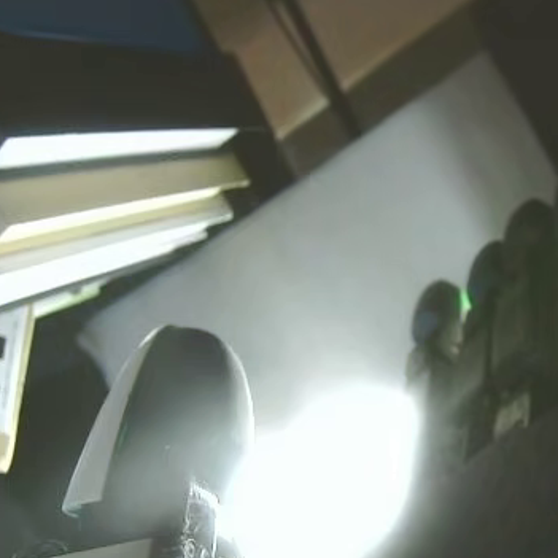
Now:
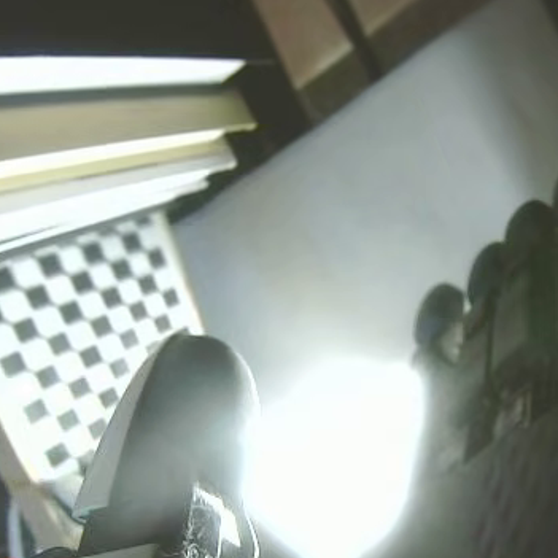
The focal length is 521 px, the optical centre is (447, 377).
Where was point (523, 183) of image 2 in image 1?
[483, 224]
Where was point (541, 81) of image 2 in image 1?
[499, 140]
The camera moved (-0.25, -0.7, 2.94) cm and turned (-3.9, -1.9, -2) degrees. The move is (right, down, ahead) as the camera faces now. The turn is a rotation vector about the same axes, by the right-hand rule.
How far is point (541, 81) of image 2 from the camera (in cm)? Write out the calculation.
Match in image 1: (499, 140)
Lens distortion: small
With the camera's turn undone = (499, 140) rotated by (3.9, 1.9, 2) degrees = (528, 97)
Disparity in y = 97 - 81 = 16 px
Pixels from centre = 97 - 377 = -280 px
Depth = (focal length * move down - pixels from centre * move ahead) / disparity = (521 * (-0.7) - (-280) * 2.94) / 16 = (-364.7 - (-823.2)) / 16 = 458.5 / 16 = 28.7 cm
